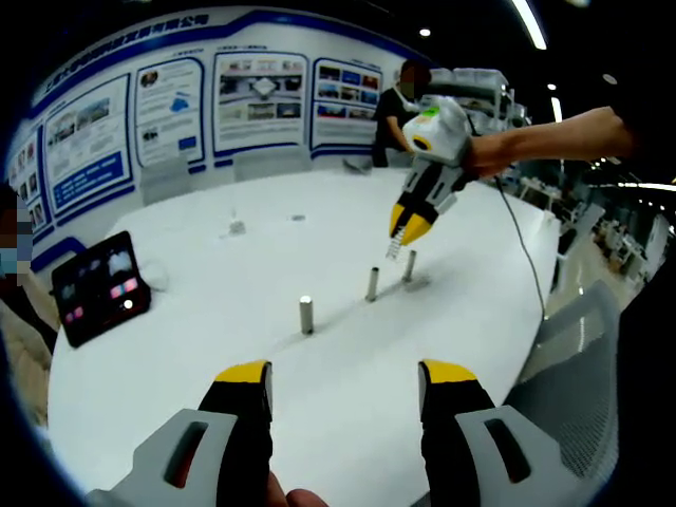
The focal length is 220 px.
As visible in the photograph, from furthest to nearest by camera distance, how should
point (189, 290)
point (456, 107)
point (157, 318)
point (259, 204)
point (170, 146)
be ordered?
point (170, 146) → point (259, 204) → point (189, 290) → point (157, 318) → point (456, 107)

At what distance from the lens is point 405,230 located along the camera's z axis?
11.37 inches

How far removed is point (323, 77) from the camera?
1.800 m

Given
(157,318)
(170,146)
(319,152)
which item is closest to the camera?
(157,318)

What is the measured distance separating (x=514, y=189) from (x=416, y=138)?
11.621ft

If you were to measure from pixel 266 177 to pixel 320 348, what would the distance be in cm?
99.5

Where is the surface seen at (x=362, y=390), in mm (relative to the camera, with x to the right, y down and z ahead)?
(24, 145, 217)

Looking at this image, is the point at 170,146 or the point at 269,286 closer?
the point at 269,286

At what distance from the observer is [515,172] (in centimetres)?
305.7

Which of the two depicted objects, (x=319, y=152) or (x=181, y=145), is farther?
(x=319, y=152)

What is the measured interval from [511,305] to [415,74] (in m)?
1.584

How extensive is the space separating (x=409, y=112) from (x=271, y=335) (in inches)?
63.55

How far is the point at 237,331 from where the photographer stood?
0.891 feet

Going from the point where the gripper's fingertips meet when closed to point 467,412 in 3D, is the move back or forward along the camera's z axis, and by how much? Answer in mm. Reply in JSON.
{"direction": "back", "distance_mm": 59}

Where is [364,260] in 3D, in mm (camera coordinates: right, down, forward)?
(46, 3, 437)

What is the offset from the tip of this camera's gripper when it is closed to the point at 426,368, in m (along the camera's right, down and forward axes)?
(0.038, -0.006, -0.021)

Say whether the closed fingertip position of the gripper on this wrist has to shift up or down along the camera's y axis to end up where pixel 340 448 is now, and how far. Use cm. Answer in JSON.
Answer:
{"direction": "down", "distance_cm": 12.3}

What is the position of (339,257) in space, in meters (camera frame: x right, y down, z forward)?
(-0.004, -0.003, 0.441)

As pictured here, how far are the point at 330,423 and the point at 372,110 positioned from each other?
9.743 feet

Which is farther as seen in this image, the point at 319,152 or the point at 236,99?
the point at 319,152

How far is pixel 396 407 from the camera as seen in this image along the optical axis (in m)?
0.198

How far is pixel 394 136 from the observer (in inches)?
53.74

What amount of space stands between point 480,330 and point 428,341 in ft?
0.318

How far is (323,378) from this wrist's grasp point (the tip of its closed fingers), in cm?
13.8

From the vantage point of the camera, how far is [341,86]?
1.959m

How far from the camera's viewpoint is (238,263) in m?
0.403

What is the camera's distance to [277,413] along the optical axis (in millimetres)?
185
